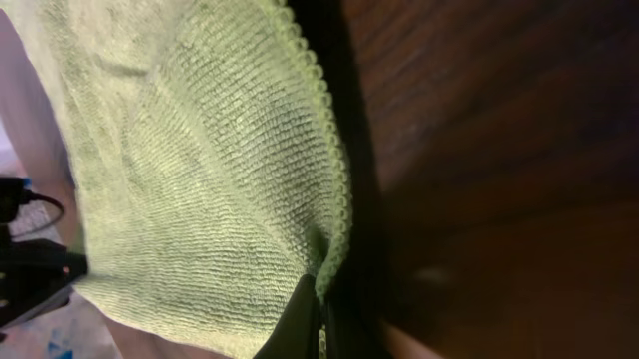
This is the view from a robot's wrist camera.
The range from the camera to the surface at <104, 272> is 24.0 cm.
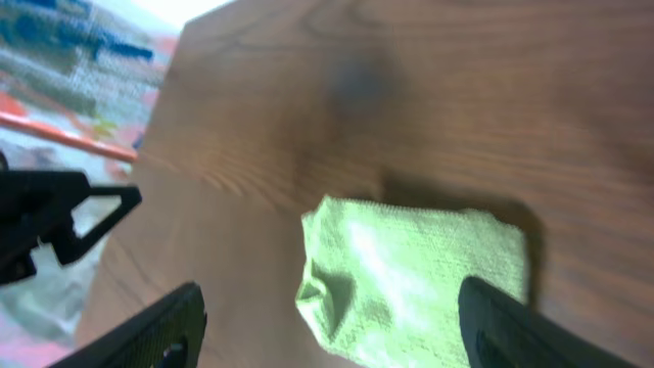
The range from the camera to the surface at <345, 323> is 23.3 cm.
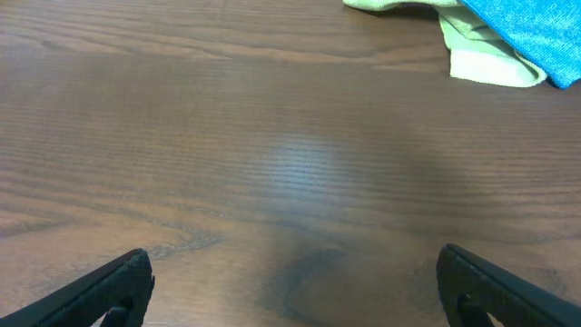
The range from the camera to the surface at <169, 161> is 22.7 cm.
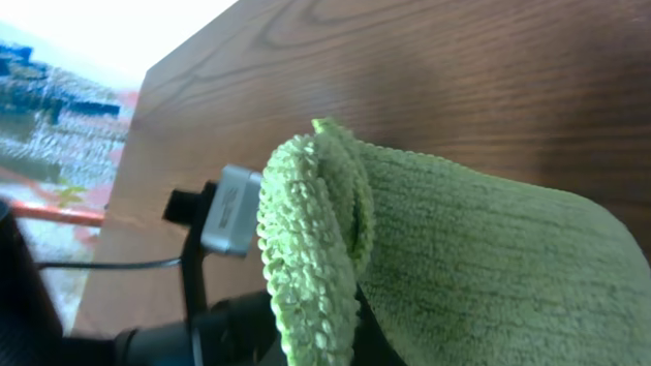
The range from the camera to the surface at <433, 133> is 21.0 cm.
